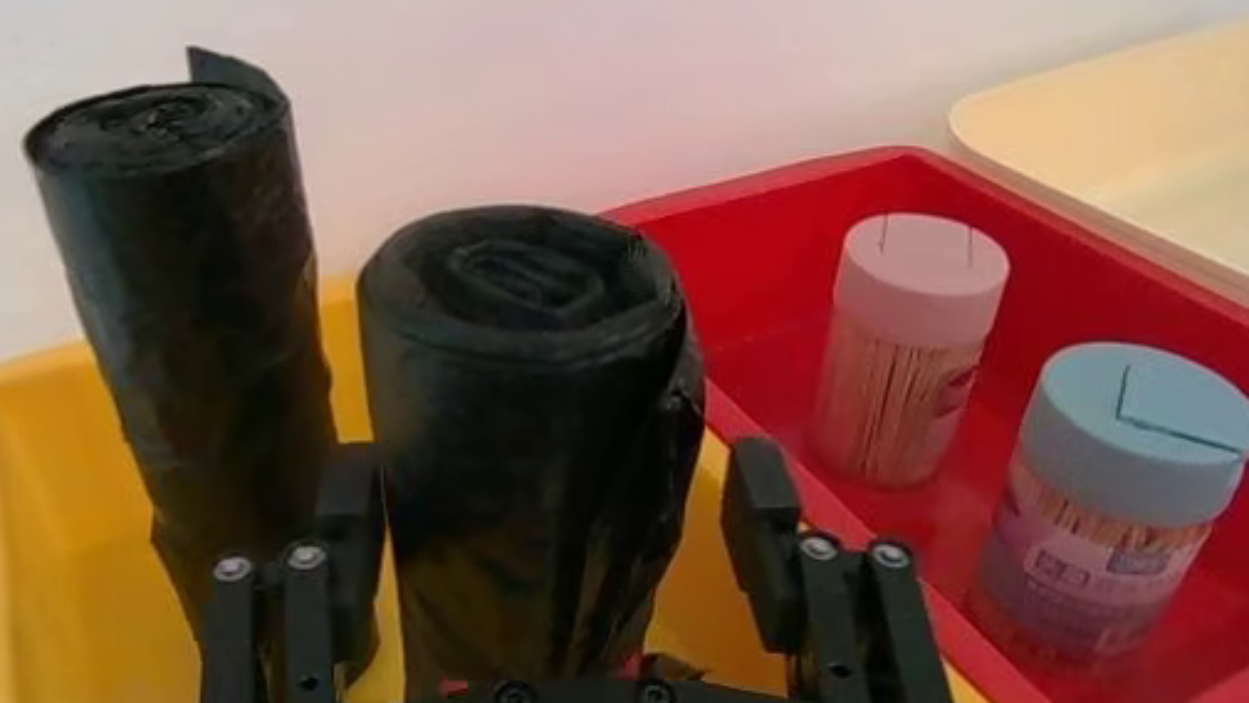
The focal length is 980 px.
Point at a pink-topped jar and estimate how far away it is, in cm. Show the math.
Position in the image: (906, 347)
Edge pixels: (863, 479), (937, 219)
Size in the image = sqrt((937 - 863)**2 + (479 - 219)**2) = 270 px
Real size ~ 10.1 cm
Distance from the camera = focal length * real size / size in the image = 980 * 10.1 / 270 = 36.7 cm
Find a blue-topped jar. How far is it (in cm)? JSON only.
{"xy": [1111, 496], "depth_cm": 25.7}
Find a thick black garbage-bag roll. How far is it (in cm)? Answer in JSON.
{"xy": [523, 360], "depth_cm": 14.2}
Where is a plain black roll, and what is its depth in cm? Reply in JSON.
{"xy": [176, 285], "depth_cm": 18.5}
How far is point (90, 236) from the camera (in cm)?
17.7
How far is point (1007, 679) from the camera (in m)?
0.212
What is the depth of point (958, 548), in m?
0.348
